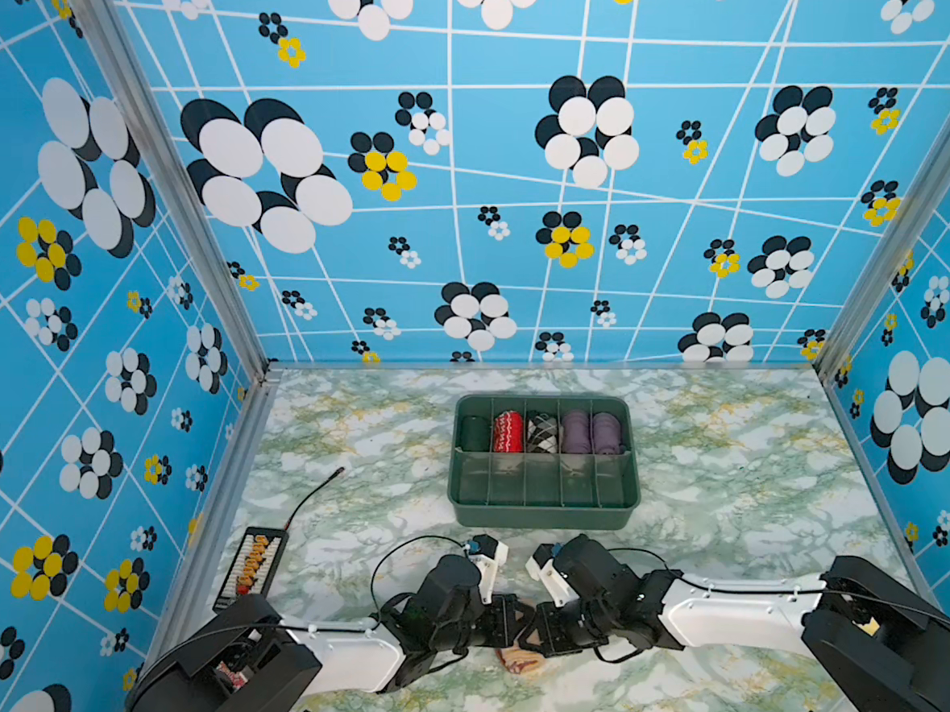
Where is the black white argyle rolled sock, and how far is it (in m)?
(541, 428), 1.044 m
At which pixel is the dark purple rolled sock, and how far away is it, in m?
(606, 426), 1.046 m
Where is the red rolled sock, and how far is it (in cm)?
(509, 426), 104.9 cm
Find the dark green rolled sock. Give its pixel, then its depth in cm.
(475, 431), 105.0 cm
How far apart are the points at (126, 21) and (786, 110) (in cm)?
92.7
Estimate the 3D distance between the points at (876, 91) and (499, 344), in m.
0.733
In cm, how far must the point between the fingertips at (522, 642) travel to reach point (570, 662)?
7.6
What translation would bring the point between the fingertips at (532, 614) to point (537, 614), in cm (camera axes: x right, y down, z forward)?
0.3, -3.0, -9.4
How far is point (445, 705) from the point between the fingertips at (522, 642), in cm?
13.5
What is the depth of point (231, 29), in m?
0.800
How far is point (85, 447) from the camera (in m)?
0.769
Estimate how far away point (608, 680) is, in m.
0.838
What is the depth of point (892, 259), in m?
1.029
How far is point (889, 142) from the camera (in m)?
0.907
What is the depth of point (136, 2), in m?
0.769
